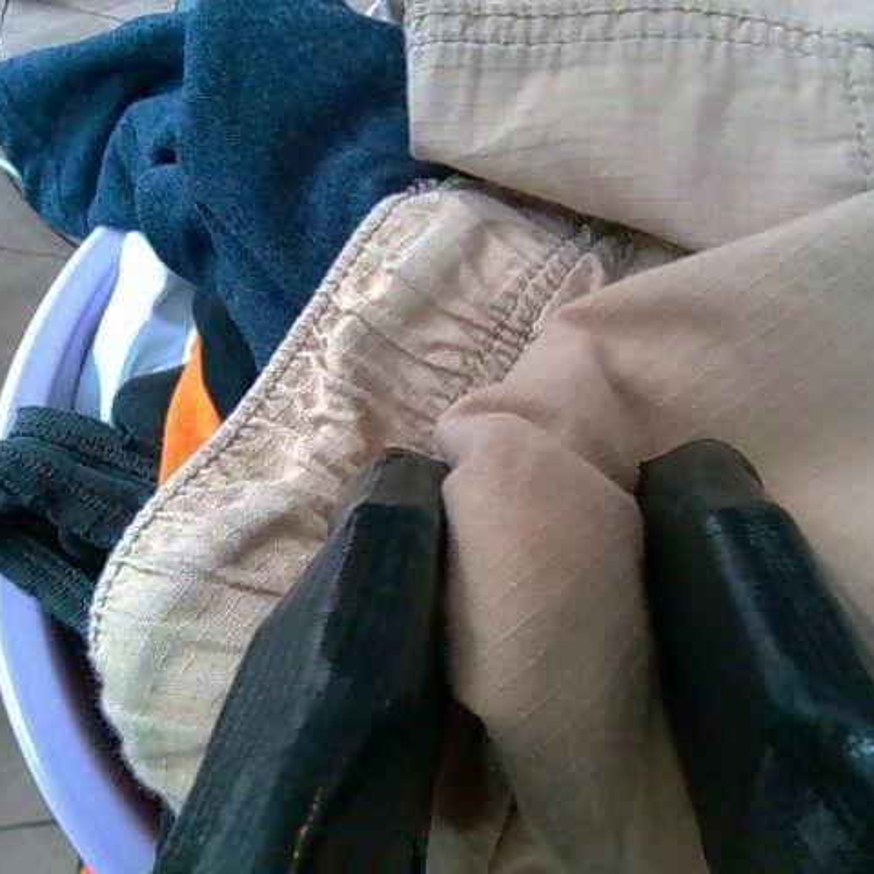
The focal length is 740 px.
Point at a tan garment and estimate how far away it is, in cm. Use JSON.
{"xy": [445, 283], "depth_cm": 10.6}
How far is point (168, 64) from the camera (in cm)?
18.4
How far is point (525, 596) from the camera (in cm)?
6.7
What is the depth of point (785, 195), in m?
0.115
